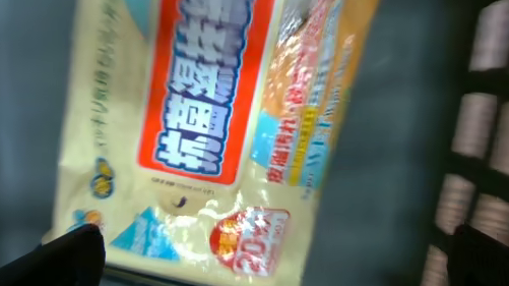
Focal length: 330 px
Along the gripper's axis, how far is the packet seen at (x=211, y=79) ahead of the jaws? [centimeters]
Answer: 5.9 cm.
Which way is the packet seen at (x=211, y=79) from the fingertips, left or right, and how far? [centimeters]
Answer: 2.3 cm to the left.
